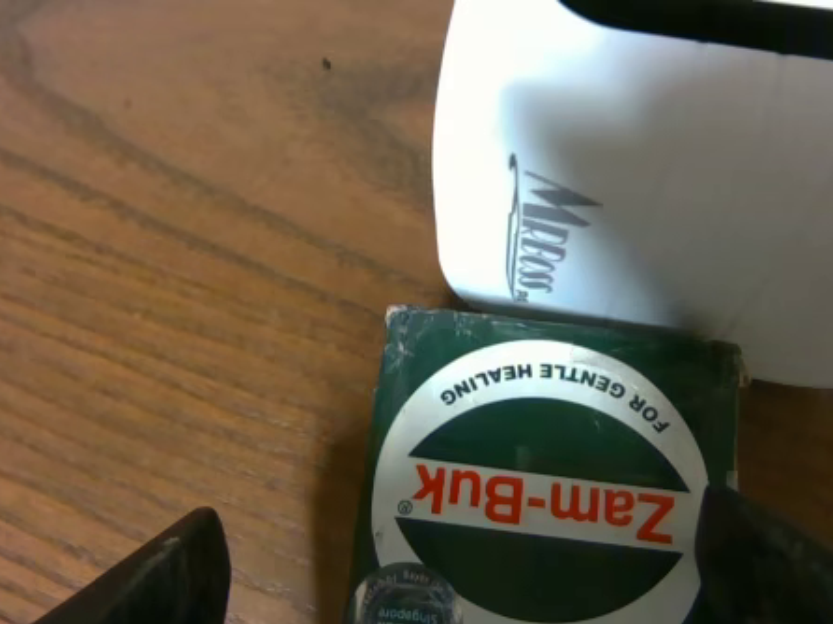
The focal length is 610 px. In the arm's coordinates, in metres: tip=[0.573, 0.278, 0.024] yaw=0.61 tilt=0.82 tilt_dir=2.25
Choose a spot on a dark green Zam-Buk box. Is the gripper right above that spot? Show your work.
Dark green Zam-Buk box: at (555, 428)
Where the gripper would land: (447, 556)
Gap right in the image ≈ 0.017 m
Gap up in the image ≈ 0.020 m
Image right, in the arm's axes = (cos(yaw), sin(yaw)) = (cos(0.61), sin(0.61)) = (0.820, 0.573)
Image up, in the arm's axes = (-sin(yaw), cos(yaw)) = (-0.573, 0.820)
Move = gap right × image right + gap up × image up = 0.017 × (0.820, 0.573) + 0.020 × (-0.573, 0.820) = (0.002, 0.026) m
Target = tip + move = (0.573, 0.278) + (0.002, 0.026) = (0.575, 0.304) m
Distance to move = √(0.002² + 0.026²) = 0.026 m
Lined up (within 0.02 m)? 0.026 ≥ 0.02, so no
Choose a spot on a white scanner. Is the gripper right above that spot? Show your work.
White scanner: at (746, 170)
Where the gripper would land: (447, 556)
Gap right in the image ≈ 0.042 m
Gap up in the image ≈ 0.048 m
Image right, in the arm's axes = (cos(yaw), sin(yaw)) = (cos(0.61), sin(0.61)) = (0.820, 0.573)
Image up, in the arm's axes = (-sin(yaw), cos(yaw)) = (-0.573, 0.820)
Move = gap right × image right + gap up × image up = 0.042 × (0.820, 0.573) + 0.048 × (-0.573, 0.820) = (0.007, 0.063) m
Target = tip + move = (0.573, 0.278) + (0.007, 0.063) = (0.580, 0.341) m
Distance to move = √(0.007² + 0.063²) = 0.063 m
Lined up (within 0.02 m)? 0.063 ≥ 0.02, so no
